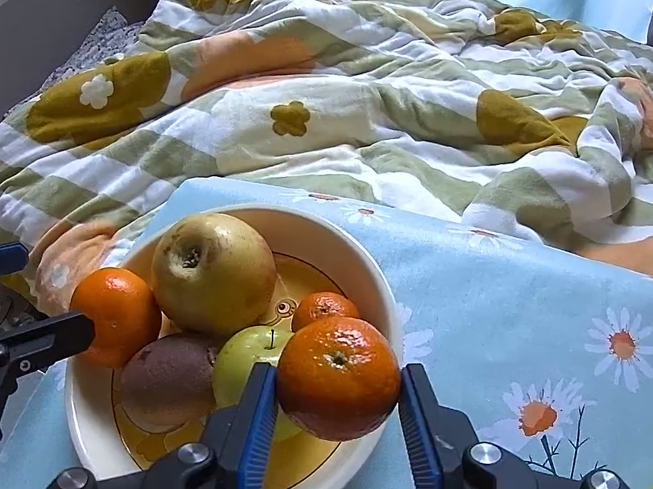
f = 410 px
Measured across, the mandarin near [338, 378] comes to 3 cm.
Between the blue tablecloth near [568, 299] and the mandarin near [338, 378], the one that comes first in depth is the mandarin.
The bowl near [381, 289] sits 21 cm from the camera.
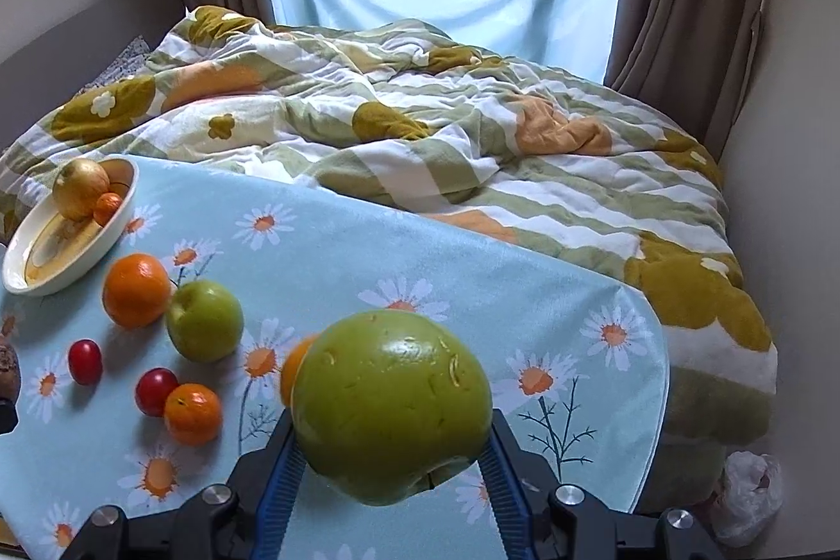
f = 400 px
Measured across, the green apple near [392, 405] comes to 5 cm.
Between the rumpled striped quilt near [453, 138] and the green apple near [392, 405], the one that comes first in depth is the green apple.
